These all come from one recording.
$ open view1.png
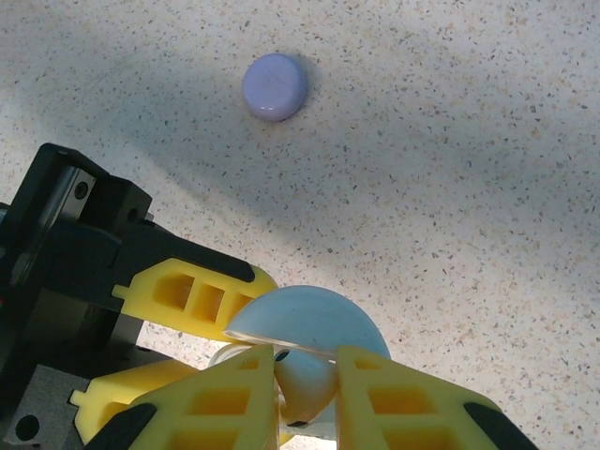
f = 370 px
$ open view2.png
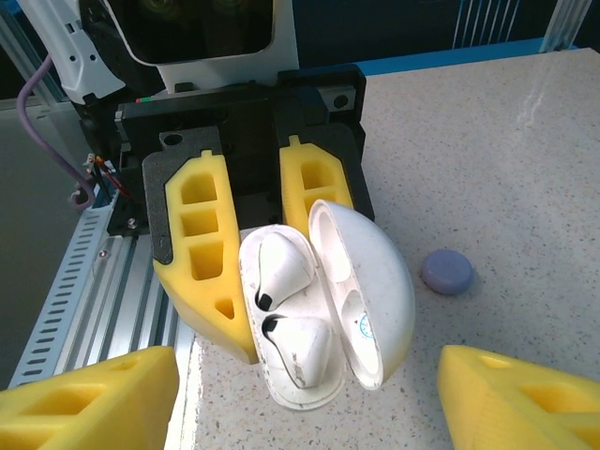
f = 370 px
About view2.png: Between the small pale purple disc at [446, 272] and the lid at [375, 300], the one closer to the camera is the lid.
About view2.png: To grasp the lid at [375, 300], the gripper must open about 2.2 cm.
